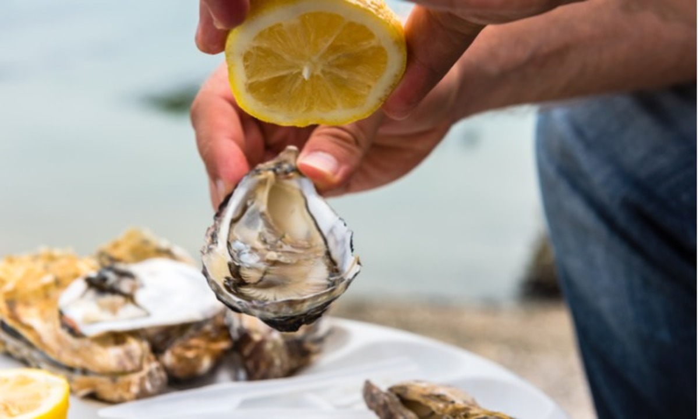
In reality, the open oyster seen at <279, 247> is 6.4 cm wide.
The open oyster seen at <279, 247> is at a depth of 58.3 cm.
